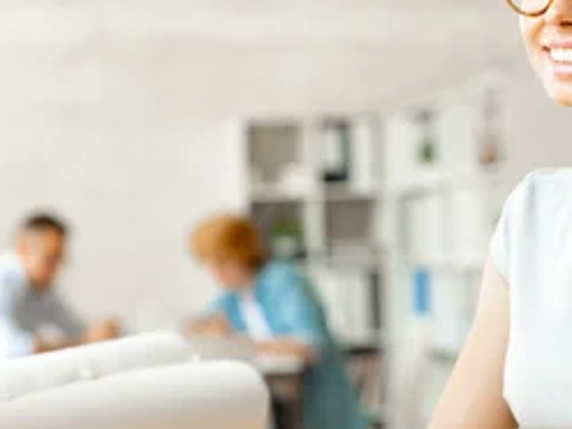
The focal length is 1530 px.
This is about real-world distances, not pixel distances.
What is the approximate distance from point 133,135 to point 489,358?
8.32m

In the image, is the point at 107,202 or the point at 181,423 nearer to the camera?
the point at 181,423

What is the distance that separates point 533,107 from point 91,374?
5061 mm

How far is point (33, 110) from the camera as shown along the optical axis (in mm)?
9592

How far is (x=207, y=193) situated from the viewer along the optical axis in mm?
9903

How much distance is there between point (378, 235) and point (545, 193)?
8.26 m

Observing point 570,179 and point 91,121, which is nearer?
point 570,179

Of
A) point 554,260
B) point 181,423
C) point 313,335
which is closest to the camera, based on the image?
point 554,260

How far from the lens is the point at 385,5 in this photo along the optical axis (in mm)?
9991

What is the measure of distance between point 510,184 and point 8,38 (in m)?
3.83

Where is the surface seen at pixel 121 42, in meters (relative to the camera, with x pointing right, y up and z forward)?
(-1.03, 1.08, 9.60)

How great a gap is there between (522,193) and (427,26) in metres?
8.56

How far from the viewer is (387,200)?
9535 mm

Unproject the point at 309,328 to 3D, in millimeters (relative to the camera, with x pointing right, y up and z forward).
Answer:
(100, -491, 6609)

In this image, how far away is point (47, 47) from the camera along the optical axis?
9.51m

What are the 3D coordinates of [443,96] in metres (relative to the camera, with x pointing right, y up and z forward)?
(0.84, 0.63, 8.22)

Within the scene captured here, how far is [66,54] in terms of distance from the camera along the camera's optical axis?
376 inches

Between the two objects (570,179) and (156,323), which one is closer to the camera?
(570,179)

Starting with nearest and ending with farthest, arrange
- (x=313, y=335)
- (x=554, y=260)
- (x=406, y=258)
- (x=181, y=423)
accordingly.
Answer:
(x=554, y=260)
(x=181, y=423)
(x=313, y=335)
(x=406, y=258)

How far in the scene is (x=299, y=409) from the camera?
659 centimetres

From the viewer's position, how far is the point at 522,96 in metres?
6.71

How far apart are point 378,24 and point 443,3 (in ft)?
1.47

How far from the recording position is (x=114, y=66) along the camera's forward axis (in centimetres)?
963
